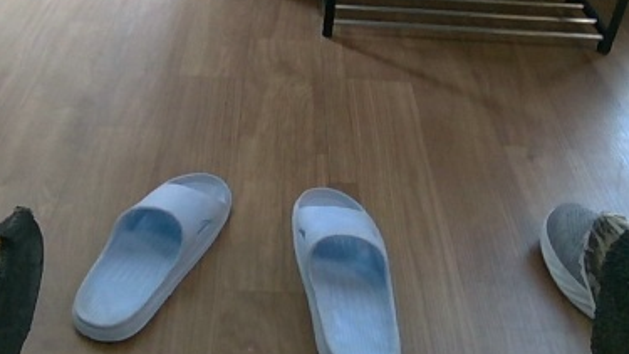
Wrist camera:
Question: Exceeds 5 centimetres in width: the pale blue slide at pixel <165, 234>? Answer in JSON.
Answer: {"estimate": true}

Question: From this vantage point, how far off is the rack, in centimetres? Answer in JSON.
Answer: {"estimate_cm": 128.4}

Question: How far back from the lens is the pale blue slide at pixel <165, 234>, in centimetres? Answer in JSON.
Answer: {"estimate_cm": 72.4}

